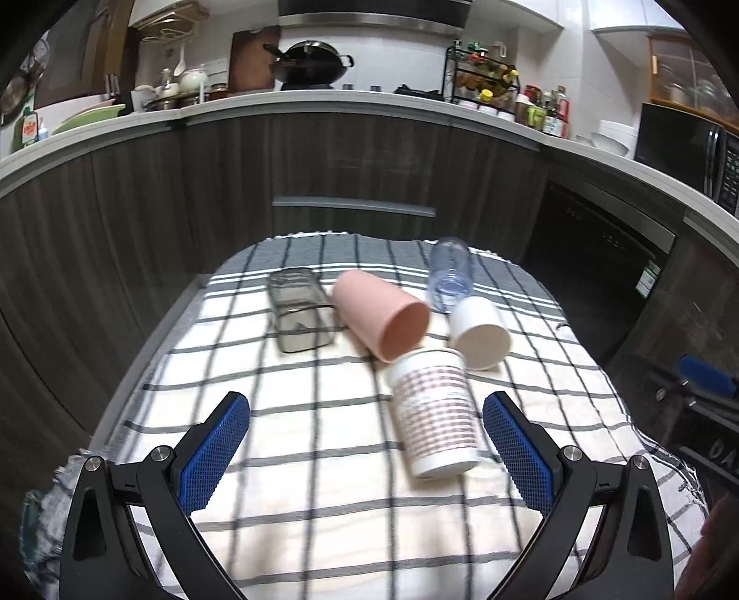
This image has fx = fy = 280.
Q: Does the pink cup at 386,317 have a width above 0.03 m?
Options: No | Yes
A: Yes
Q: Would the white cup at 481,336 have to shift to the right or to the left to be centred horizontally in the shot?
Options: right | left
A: left
